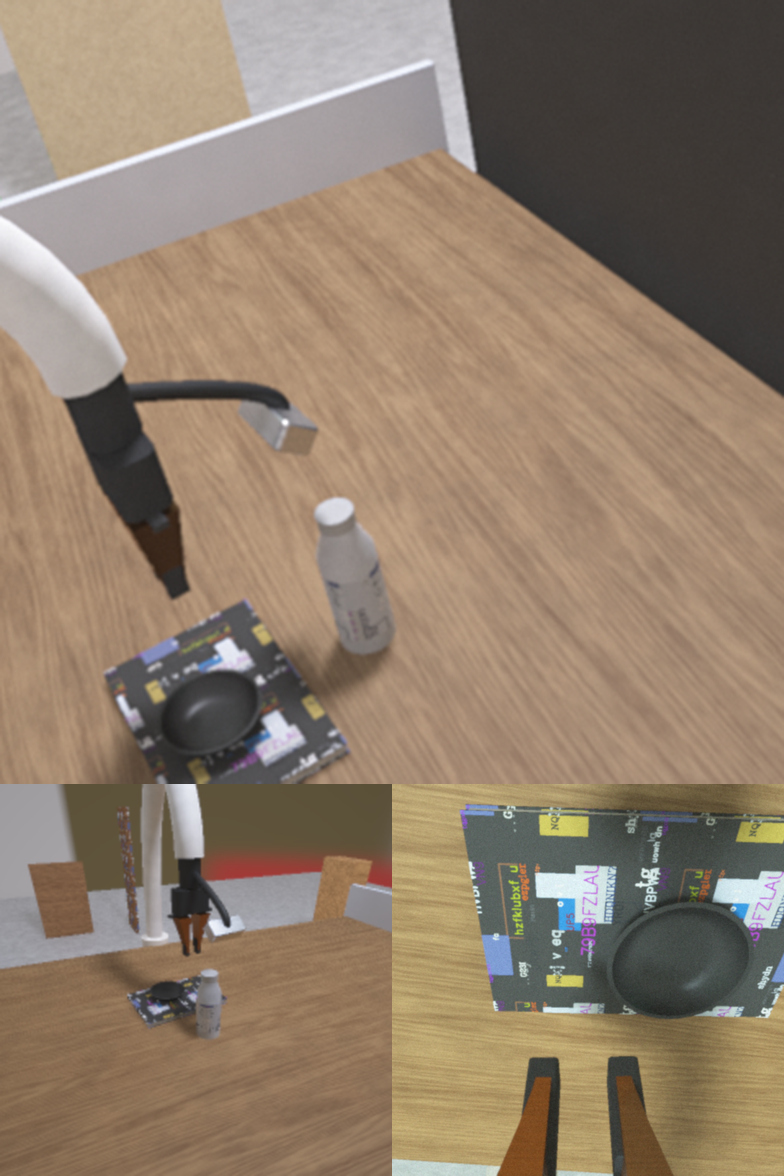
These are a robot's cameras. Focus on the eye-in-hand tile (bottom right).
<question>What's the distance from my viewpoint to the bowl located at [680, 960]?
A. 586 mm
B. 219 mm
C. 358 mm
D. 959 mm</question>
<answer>B</answer>
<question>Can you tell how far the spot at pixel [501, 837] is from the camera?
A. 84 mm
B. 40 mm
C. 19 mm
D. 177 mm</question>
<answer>D</answer>
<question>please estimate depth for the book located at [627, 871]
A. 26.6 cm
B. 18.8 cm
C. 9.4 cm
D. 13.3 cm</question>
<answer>B</answer>
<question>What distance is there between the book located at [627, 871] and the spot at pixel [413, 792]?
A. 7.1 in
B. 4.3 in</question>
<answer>B</answer>
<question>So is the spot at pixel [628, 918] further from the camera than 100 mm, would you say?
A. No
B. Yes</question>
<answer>B</answer>
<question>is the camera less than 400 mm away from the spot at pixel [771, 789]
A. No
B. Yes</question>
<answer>B</answer>
